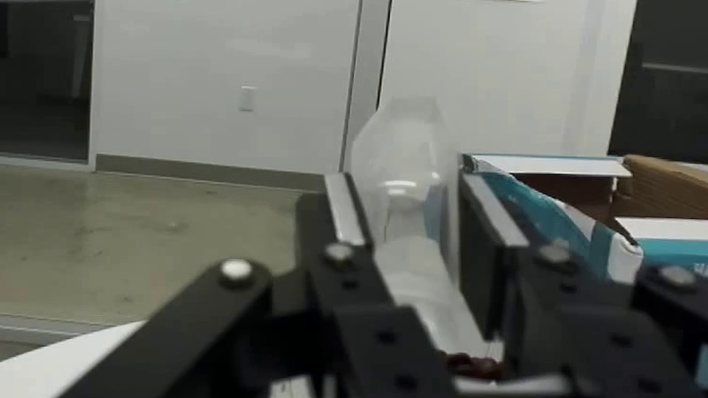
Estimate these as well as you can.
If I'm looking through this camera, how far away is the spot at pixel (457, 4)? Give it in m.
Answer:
2.83
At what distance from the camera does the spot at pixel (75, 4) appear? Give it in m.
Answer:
2.57
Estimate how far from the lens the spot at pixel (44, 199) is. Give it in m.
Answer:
2.56
